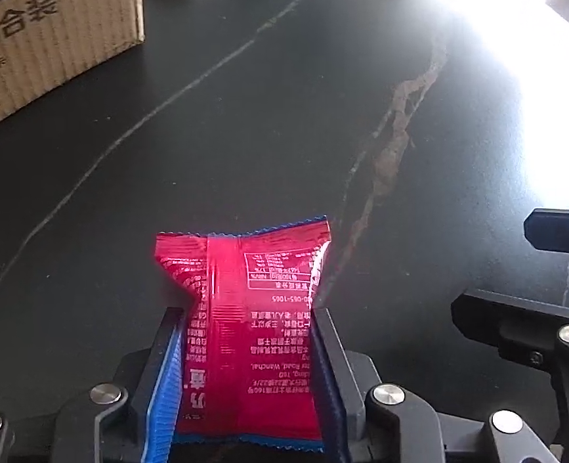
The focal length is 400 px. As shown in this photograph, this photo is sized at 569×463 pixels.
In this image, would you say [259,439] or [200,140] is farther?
[200,140]

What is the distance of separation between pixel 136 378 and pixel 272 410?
0.133 ft

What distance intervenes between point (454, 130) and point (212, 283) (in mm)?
167

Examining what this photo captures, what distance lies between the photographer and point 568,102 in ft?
0.839

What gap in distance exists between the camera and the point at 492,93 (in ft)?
0.767

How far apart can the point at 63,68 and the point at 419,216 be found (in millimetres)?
187

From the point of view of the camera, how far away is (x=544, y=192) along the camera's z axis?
0.660 feet

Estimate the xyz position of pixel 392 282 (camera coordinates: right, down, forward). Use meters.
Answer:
(0.044, 0.021, 0.160)

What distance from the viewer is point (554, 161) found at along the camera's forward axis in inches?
8.49

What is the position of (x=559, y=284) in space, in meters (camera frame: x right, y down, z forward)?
(0.144, 0.028, 0.174)

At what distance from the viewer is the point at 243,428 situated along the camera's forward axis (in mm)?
105

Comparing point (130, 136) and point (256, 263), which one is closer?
point (256, 263)

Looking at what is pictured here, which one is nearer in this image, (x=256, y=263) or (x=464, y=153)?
(x=256, y=263)

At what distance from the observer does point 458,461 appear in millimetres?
67

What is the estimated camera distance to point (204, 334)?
0.107 metres

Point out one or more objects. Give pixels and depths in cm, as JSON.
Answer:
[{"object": "red snack packet", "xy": [251, 336], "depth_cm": 10.8}, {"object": "black marble table", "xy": [264, 87], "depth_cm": 19.8}]

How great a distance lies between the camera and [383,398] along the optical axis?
79 mm

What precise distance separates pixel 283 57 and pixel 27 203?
0.154 meters
